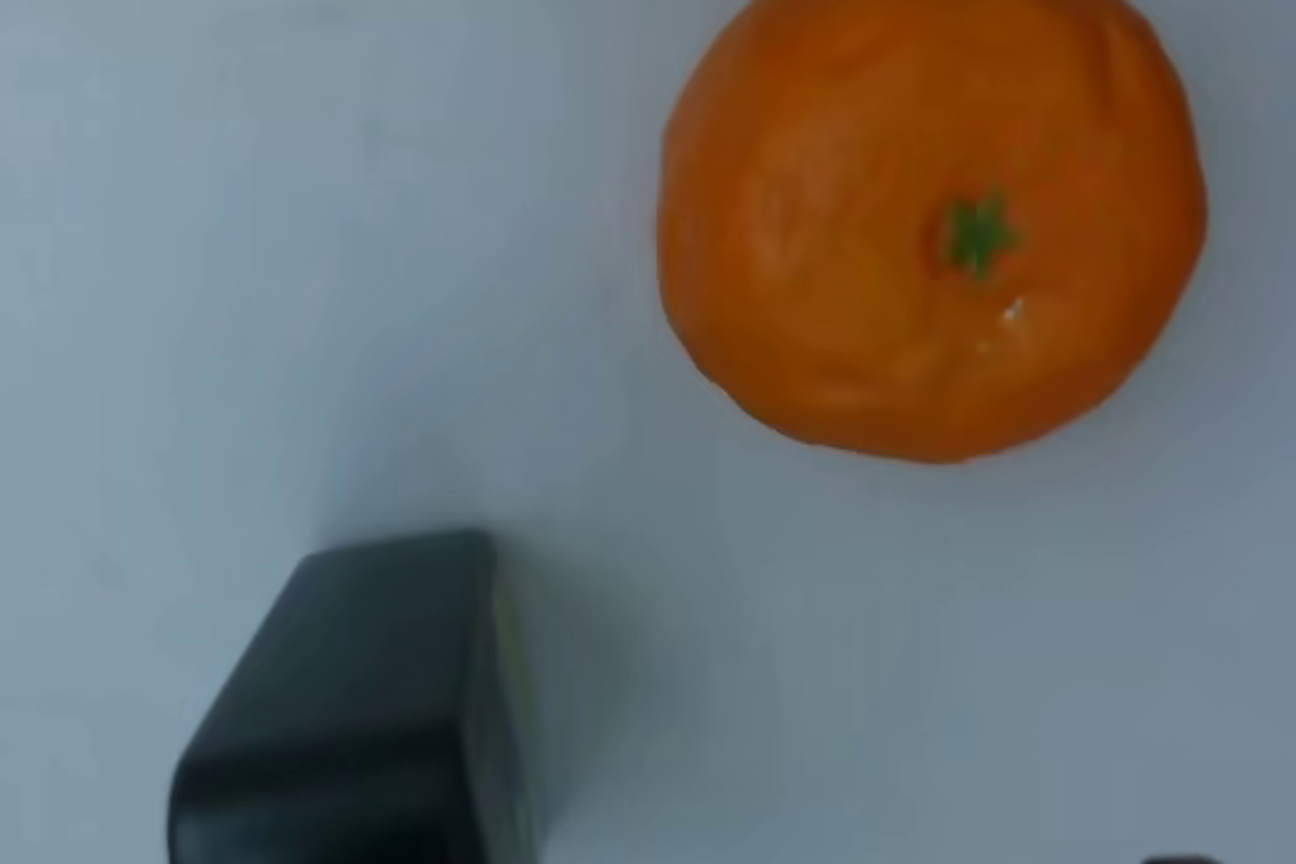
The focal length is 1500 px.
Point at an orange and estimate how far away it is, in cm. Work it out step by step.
Pixel: (932, 208)
Endpoints: (660, 211), (1204, 211)
Size in pixels = 1204 - 660 = 544 px
Real size ~ 7.1 cm
Distance = focal length * real size / size in pixels = 1500 * 7.1 / 544 = 19.6 cm
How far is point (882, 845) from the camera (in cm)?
27.7
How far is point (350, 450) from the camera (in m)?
0.257
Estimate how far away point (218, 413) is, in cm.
25.6
